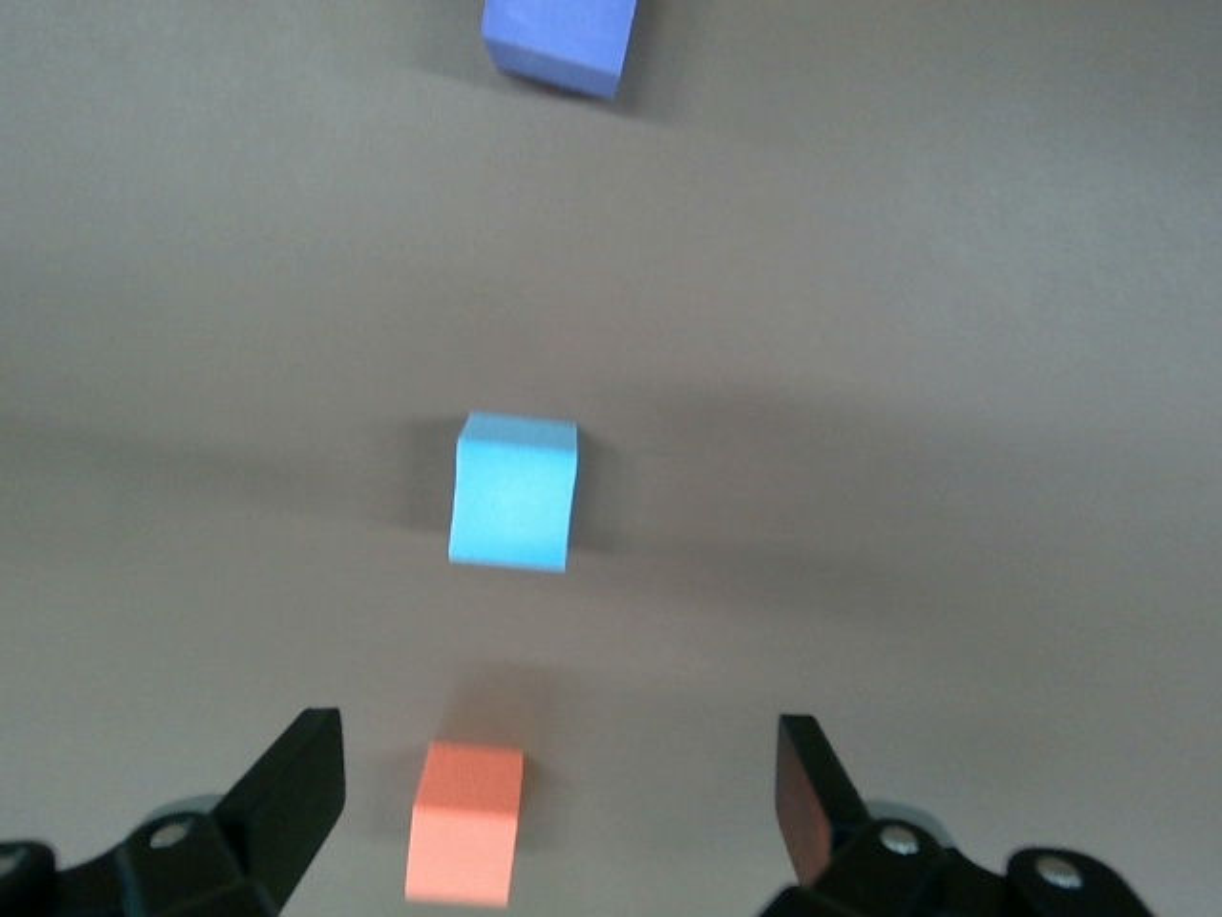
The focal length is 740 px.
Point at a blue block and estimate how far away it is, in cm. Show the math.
Location: (562, 42)
Edges: (489, 49), (625, 49)
Size in pixels = 625 - 489 = 136 px
Real size ≈ 5.9 cm
Distance from the camera = focal length * real size / size in pixels = 740 * 5.9 / 136 = 32.1 cm
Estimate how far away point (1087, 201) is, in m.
0.40
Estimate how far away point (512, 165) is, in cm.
37.3
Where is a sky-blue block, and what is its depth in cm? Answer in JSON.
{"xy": [516, 463], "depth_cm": 36.1}
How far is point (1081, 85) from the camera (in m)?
0.38
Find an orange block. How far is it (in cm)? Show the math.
Location: (468, 797)
Edges: (413, 818), (516, 830)
Size in pixels = sqrt((516 - 413)^2 + (830 - 818)^2) = 104 px
Real size ≈ 5.9 cm
Distance from the camera = focal length * real size / size in pixels = 740 * 5.9 / 104 = 42.0 cm
